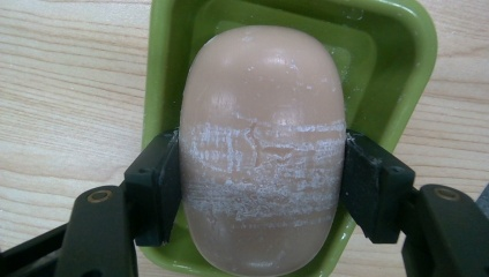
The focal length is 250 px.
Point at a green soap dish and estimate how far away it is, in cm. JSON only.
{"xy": [385, 54], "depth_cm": 10.2}
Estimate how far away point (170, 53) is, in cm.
8.8
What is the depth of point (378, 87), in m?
0.11
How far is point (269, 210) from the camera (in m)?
0.07
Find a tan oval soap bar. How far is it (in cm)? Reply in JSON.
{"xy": [262, 124], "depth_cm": 6.6}
